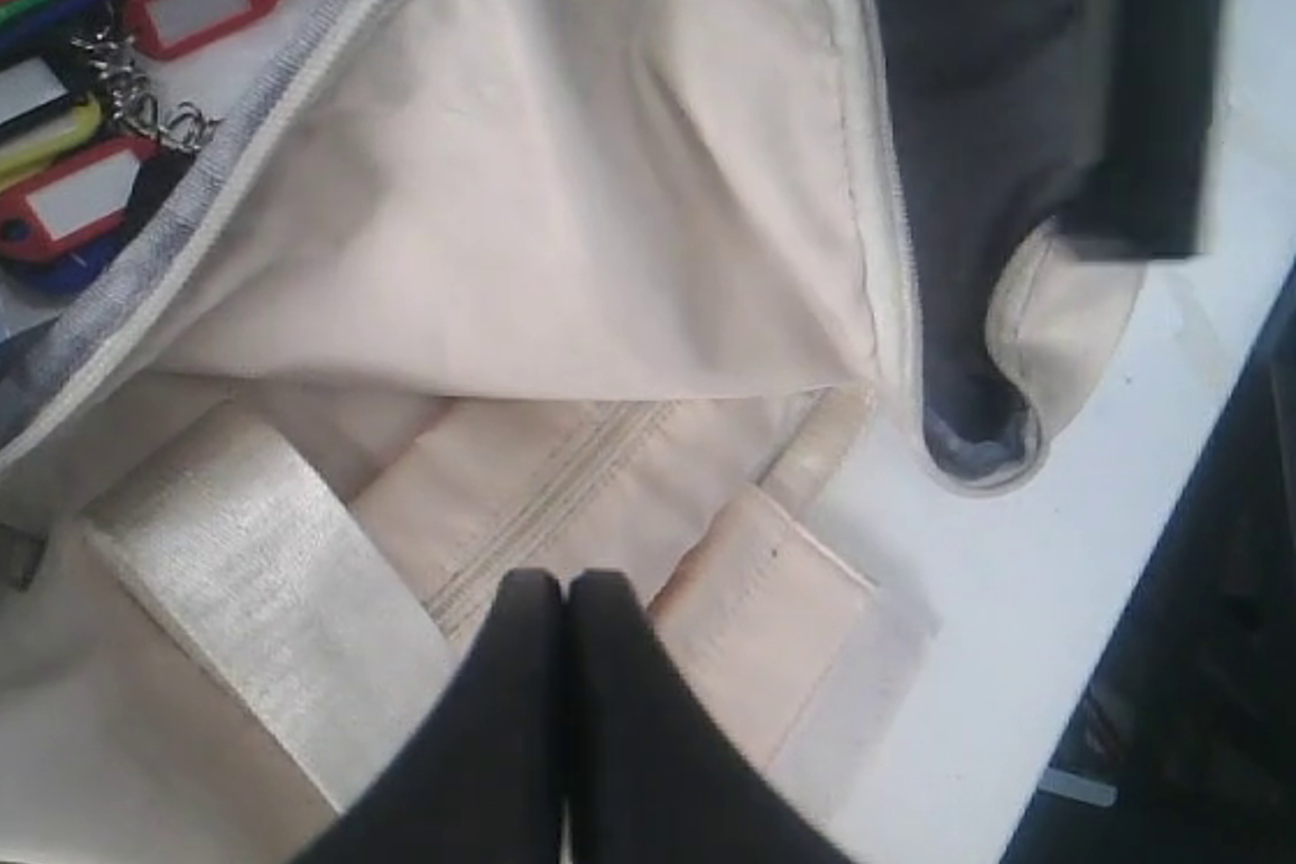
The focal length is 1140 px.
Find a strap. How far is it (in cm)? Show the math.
Pixel: (226, 538)
Edge pixels: (206, 670), (356, 528)
Span in pixels = √((356 - 206)² + (670 - 528)²) = 207 px
Physical span ≈ 3.8 cm
Distance = focal length · physical span / span in pixels = 1140 · 3.8 / 207 = 20.9 cm
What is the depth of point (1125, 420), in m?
0.425
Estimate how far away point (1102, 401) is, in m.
0.427
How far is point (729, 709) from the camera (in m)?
0.343
